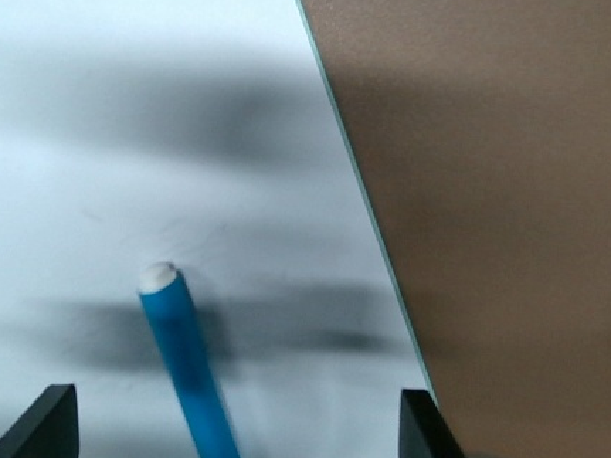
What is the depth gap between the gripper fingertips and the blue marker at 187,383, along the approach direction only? It's 1.8 inches.
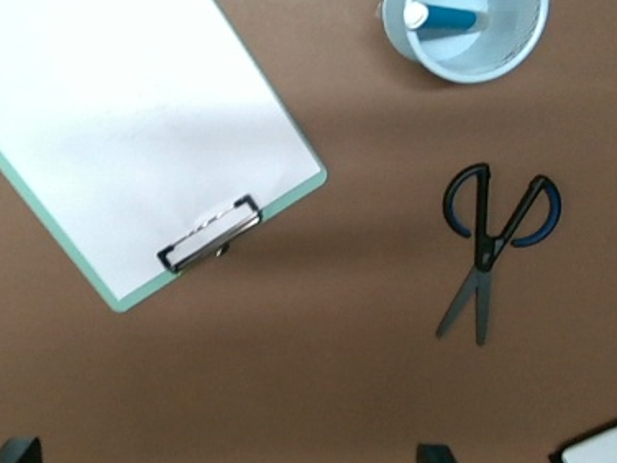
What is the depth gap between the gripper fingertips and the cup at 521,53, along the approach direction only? It's 9.9 inches.
